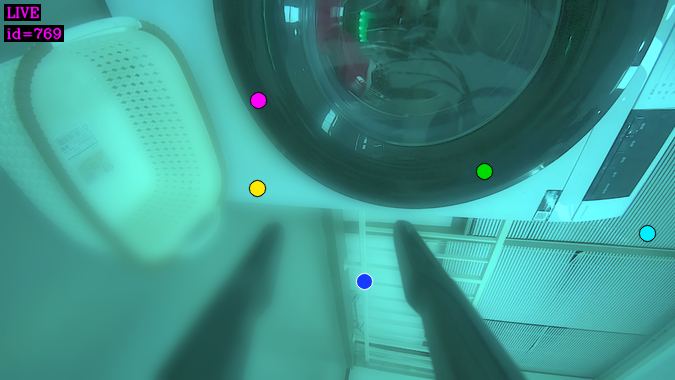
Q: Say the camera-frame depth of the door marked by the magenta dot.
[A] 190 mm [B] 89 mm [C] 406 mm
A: [C]
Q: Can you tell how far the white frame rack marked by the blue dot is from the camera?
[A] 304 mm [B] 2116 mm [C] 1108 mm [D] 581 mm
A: [B]
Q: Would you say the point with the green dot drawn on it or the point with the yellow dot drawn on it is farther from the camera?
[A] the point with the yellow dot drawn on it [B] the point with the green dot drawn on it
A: [A]
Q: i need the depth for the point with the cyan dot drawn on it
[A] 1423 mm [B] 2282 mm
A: [A]
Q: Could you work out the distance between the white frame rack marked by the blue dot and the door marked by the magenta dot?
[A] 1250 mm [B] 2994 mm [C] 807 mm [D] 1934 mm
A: [D]
